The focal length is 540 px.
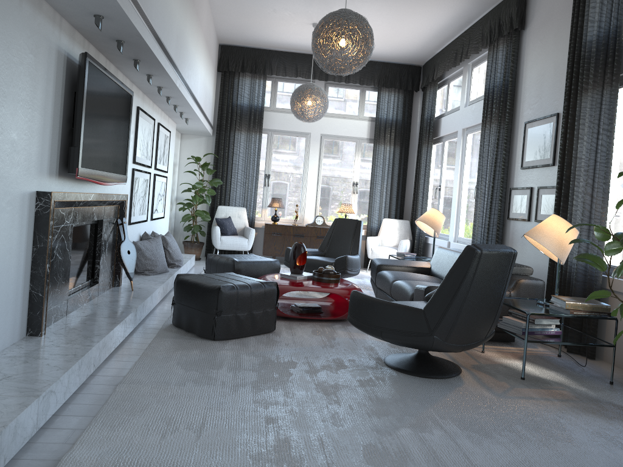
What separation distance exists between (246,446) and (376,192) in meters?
6.73

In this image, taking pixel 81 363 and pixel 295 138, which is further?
pixel 295 138

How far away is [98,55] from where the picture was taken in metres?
3.67

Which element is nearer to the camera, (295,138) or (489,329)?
(489,329)

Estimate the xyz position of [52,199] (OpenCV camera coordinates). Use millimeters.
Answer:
(-1367, -67, 2846)

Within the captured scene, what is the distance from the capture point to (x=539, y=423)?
8.42 ft

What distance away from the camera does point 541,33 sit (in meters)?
5.16

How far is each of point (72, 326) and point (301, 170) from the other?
5.81 meters

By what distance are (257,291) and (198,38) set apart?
3274 mm

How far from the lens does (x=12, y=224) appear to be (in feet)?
8.44

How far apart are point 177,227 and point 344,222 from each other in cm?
314

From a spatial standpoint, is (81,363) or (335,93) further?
(335,93)

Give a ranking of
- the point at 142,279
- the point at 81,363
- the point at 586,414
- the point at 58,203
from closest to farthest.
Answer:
the point at 81,363
the point at 586,414
the point at 58,203
the point at 142,279

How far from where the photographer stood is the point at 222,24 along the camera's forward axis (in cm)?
734

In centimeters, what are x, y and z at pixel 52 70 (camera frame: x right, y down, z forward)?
(-140, -76, 290)

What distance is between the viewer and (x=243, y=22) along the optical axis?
23.7 feet

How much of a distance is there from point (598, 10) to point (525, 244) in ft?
6.94

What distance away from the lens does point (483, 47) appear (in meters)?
6.18

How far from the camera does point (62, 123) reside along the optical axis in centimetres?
311

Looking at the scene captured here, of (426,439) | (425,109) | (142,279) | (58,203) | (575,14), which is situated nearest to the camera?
(426,439)

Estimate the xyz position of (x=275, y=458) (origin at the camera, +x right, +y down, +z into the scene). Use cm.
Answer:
(-13, 92, 201)

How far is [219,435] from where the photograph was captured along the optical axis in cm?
216

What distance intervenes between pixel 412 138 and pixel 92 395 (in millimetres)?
7111
